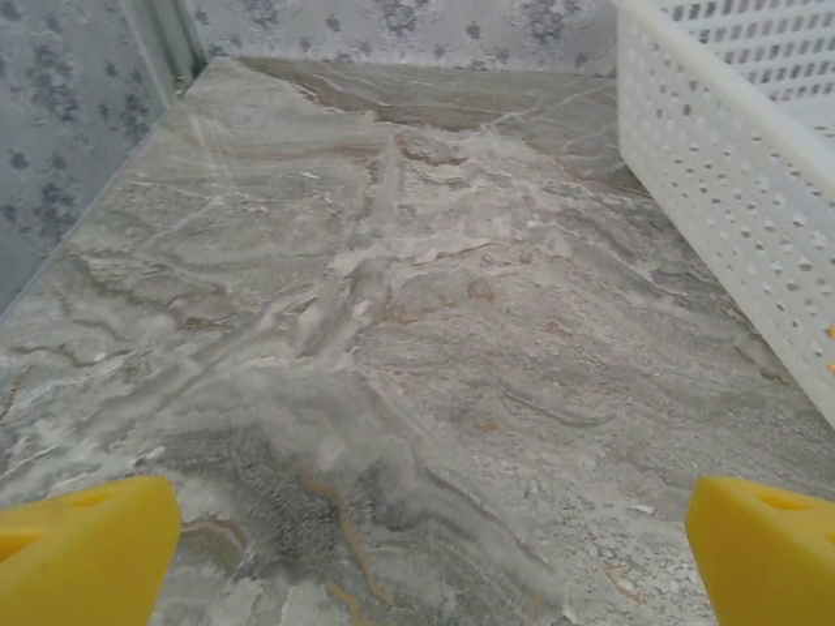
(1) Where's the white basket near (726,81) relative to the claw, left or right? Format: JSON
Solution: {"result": "right"}
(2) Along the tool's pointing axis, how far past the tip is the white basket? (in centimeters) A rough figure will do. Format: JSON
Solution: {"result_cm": 13}
